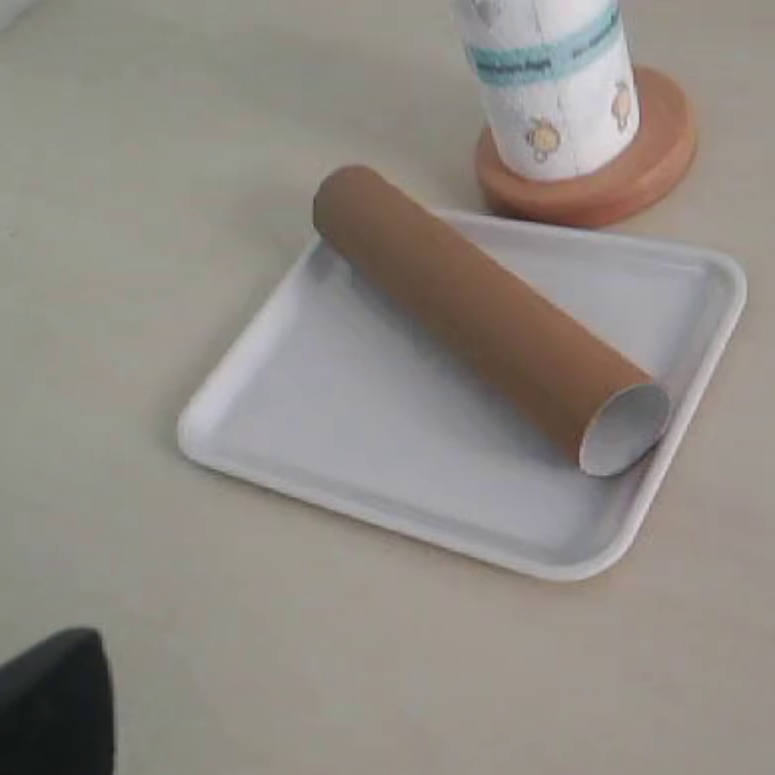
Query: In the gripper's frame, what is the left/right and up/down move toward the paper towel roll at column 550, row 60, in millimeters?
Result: It's 19 millimeters to the right and 76 millimeters up.
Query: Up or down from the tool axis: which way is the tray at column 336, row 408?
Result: In the end effector's frame, pointing straight at the tray at column 336, row 408 requires the gripper to move down.
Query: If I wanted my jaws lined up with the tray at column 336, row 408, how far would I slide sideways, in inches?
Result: About 3.6 inches to the left.
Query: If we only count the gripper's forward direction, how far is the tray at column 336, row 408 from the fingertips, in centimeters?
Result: About 38.4 centimeters along the axis.
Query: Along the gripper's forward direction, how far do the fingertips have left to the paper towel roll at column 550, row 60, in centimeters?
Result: Around 42.4 centimeters forward.
